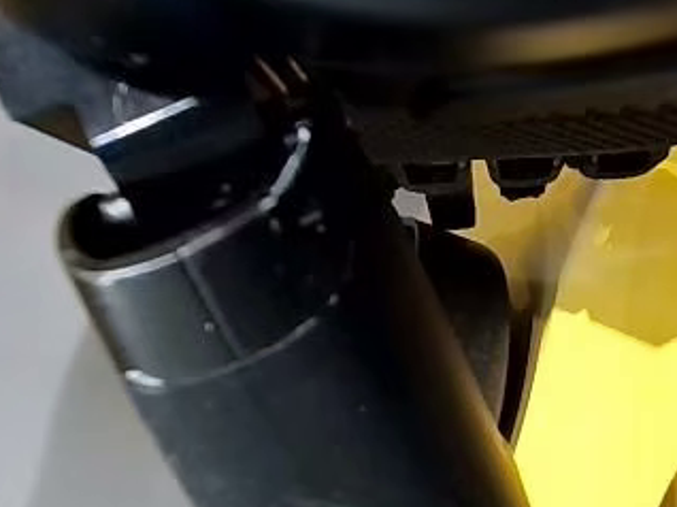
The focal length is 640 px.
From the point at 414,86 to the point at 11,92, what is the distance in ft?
0.111

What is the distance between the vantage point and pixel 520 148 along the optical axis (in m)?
0.075

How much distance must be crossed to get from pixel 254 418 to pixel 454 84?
0.036 meters

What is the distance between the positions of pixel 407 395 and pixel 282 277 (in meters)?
0.016

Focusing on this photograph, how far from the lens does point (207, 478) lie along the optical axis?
6.2 cm

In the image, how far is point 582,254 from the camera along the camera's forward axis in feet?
0.506

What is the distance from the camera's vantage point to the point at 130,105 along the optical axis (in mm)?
59

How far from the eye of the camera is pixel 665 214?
124 millimetres

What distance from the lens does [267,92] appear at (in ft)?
0.191

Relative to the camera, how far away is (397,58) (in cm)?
5.7

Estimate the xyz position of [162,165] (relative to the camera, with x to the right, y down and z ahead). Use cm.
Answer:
(-1.4, -0.7, 6.0)

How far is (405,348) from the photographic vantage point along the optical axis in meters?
0.061

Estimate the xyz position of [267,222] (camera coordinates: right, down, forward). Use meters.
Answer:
(-0.006, -0.002, 0.056)

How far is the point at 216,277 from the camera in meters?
0.057

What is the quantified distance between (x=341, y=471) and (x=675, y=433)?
6.9cm

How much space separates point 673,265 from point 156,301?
0.100 m

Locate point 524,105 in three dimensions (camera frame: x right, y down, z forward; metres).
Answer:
(0.018, -0.014, 0.062)
